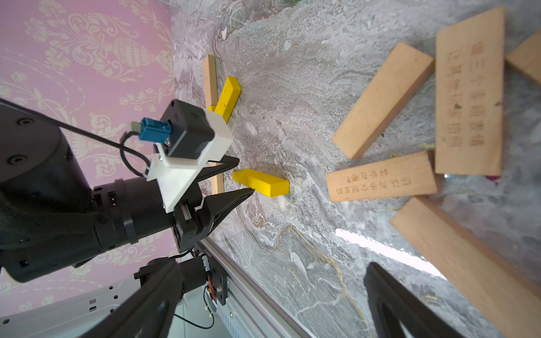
How far is the stem at pixel column 210, row 77 in front of your fingers, counting only the gripper's forward direction (centimeters)? Leave out the unit.
33.0

What's the hand-relative offset to the loose tan bars at pixel column 380, row 100 (centimeters)? Leave out the unit. Count right and up and forward as positive.
(+7.5, +6.7, +7.4)

How much left-right adjustment before the fingers are lined up with the stem at pixel column 210, row 77 (centimeters)? Leave out the unit. Use signs: + is right.
-11.8

